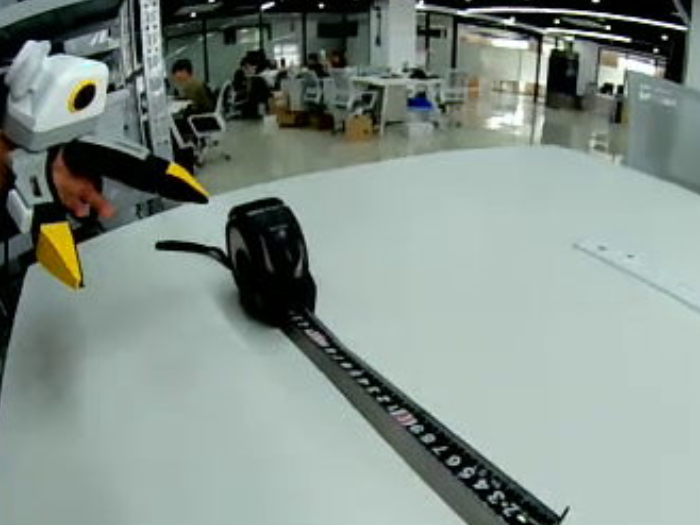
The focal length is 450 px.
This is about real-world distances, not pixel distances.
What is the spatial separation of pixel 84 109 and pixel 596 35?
21.812 ft

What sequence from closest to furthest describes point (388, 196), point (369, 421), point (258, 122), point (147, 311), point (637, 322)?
point (369, 421) → point (637, 322) → point (147, 311) → point (388, 196) → point (258, 122)

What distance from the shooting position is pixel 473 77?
5.209 metres

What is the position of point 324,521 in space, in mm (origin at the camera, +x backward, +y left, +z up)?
(-183, 14, -119)

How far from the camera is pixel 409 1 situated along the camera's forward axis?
207.94 inches

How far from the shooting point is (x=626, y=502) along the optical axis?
0.172 meters

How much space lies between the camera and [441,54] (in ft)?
17.994

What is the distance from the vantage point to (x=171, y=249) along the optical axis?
1.656 feet

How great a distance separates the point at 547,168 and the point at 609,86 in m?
5.658

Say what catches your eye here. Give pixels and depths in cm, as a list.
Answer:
- case (271,258): 32.3 cm
- blade (420,430): 22.1 cm

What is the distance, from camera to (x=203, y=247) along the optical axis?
0.486 metres

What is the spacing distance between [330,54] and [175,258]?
605.6cm

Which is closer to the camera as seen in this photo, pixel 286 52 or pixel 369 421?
pixel 369 421

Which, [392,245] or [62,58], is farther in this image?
[392,245]

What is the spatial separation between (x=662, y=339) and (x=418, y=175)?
0.486m

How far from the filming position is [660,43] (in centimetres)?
438.2

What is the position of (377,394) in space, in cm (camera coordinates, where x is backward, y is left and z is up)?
(-25.2, -1.6, -7.6)

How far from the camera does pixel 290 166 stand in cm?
382.2
